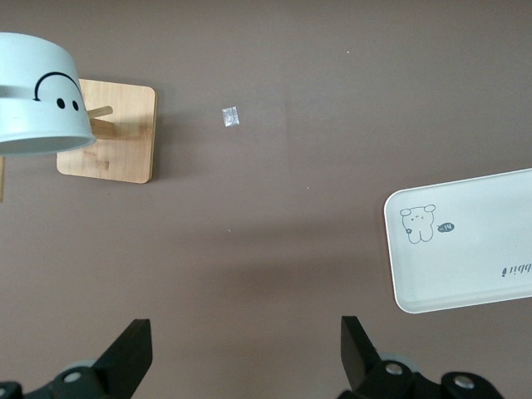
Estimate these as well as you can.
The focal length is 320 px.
Q: Which sideways direction, left or right, would not bring the gripper nearer to the cup located at (36,100) as the camera sees it?
A: Right
Q: Which of the two gets the larger horizontal pixel coordinate, the cup located at (36,100) or the tiny pale scrap located at (230,117)?
A: The tiny pale scrap
Q: In the camera image, does the tiny pale scrap located at (230,117) fail to be on the gripper's left?
A: No
Q: Suppose someone insists the tiny pale scrap located at (230,117) is not farther from the camera than the cup located at (36,100). Are they wrong or right?
A: Wrong
